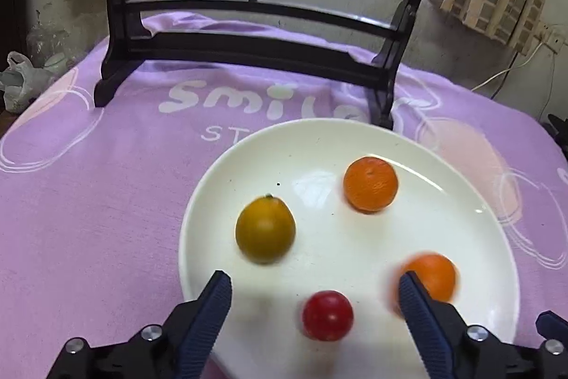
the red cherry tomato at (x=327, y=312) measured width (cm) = 2.9
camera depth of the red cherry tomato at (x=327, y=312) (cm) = 15.1
